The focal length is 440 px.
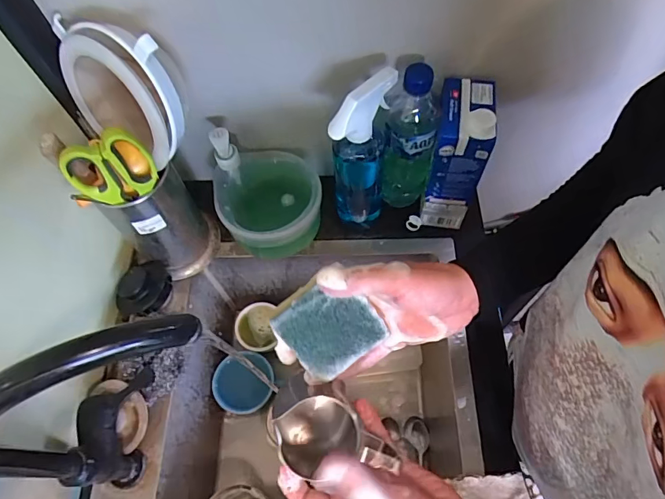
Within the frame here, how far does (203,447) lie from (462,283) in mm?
485

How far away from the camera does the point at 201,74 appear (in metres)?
0.535

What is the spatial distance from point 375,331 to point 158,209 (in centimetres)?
30.9

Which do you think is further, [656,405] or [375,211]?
[375,211]

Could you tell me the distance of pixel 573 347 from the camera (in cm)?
31.1

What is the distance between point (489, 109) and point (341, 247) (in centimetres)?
26.8

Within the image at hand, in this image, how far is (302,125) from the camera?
59.9cm

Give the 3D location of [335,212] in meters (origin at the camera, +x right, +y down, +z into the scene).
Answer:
(0.004, -0.055, 0.647)

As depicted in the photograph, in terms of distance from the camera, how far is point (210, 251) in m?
0.625

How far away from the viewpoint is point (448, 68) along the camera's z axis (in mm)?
533

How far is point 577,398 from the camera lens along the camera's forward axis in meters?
0.320

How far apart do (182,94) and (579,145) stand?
1.748 ft

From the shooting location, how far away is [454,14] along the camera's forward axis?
46.5 cm

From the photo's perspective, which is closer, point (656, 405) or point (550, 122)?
point (656, 405)

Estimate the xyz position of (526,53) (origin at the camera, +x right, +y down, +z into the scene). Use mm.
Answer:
(228, -229, 515)

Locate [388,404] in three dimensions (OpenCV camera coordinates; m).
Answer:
(0.092, 0.257, 0.724)

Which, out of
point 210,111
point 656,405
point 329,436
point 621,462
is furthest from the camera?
point 210,111

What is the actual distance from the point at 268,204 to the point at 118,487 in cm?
38.5

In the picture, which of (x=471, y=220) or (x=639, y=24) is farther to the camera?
(x=471, y=220)

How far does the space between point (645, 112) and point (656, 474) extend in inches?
12.35

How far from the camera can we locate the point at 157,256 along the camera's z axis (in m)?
0.584

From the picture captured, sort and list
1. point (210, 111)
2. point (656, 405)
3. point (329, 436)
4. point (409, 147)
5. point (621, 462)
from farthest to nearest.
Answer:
1. point (210, 111)
2. point (409, 147)
3. point (329, 436)
4. point (621, 462)
5. point (656, 405)

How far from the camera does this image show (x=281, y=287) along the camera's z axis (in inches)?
28.63
